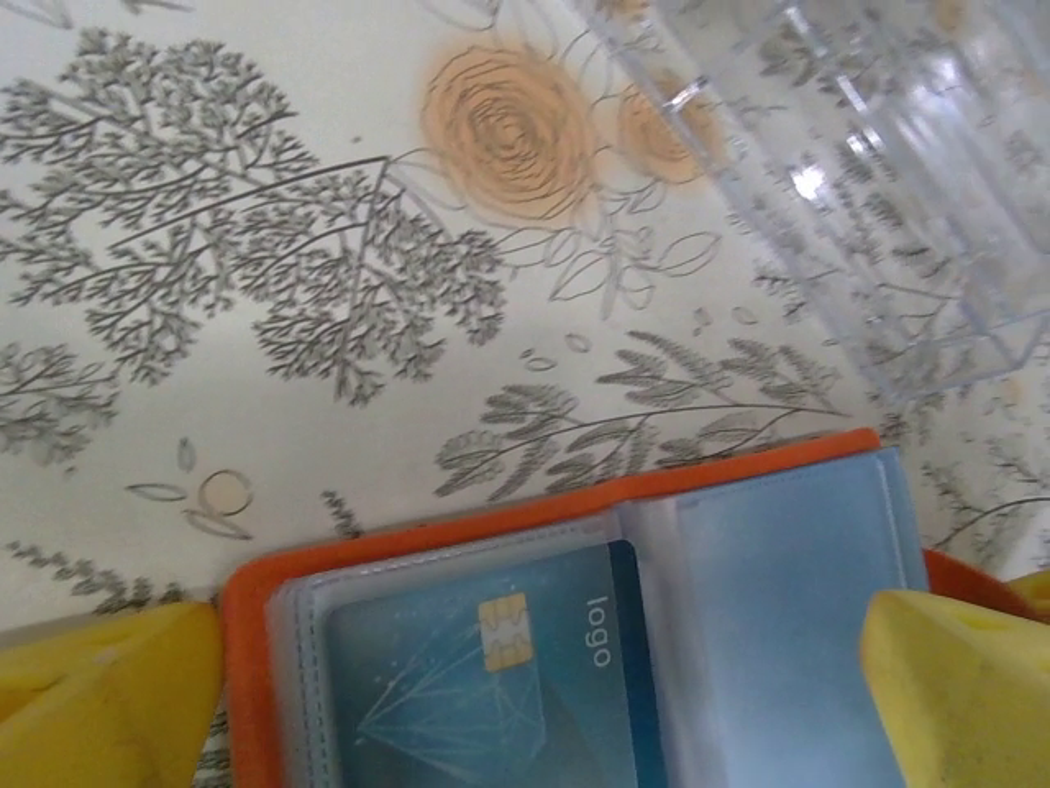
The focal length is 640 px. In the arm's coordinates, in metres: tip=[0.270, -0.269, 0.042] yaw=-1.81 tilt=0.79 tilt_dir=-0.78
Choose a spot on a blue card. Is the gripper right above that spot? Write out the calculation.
Blue card: pixel (501, 677)
Going straight down, the gripper lands at: (509, 619)
Offset right in the picture ~ -0.001 m
Offset up in the picture ~ -0.008 m
Picture right, in the arm's axes = (cos(yaw), sin(yaw)) = (cos(-1.81), sin(-1.81)) = (-0.237, -0.972)
Picture up, in the arm's axes = (-sin(yaw), cos(yaw)) = (0.972, -0.237)
Move = offset right * picture right + offset up * picture up = -0.001 * (-0.237, -0.972) + (-0.008) * (0.972, -0.237) = (-0.008, 0.003) m
New position = tip + move = (0.270, -0.269) + (-0.008, 0.003) = (0.262, -0.266) m
Length of the move = sqrt((-0.008)**2 + 0.003**2) = 0.009 m
Lined up (within 0.02 m)? 0.009 < 0.02, so yes
